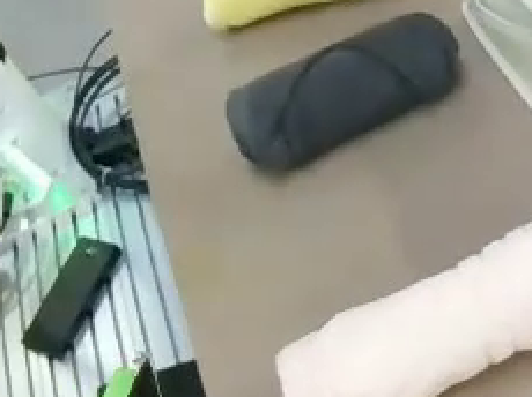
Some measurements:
Side to side, the width of the grey roll is about 8.1 cm.
Measured along its longest side, the grey roll is about 21.0 cm.
